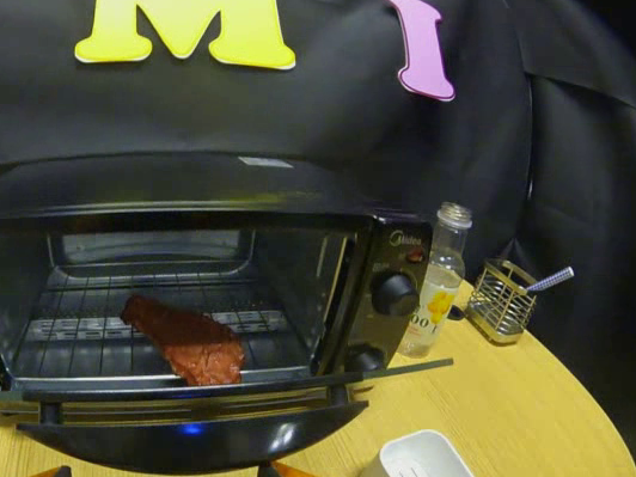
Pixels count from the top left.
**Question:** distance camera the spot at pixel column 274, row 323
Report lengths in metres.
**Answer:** 0.327 metres

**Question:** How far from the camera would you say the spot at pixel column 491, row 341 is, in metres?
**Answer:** 0.484 metres

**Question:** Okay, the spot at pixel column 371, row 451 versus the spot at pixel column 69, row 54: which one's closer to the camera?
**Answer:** the spot at pixel column 371, row 451

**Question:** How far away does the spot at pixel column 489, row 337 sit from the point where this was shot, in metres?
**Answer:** 0.484 metres

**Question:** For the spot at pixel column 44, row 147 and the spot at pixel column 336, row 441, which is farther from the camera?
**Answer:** the spot at pixel column 44, row 147

